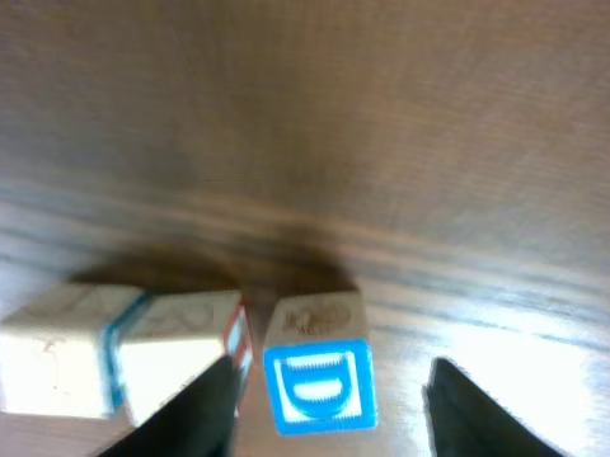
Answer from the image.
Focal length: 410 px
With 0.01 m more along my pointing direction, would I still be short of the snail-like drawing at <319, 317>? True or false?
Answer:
true
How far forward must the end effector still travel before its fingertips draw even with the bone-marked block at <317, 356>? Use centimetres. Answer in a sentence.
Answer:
Only counting the approach direction, the bone-marked block at <317, 356> is forward of the fingertip plane by 1.5 cm.
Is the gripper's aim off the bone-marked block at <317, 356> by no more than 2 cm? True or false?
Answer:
true
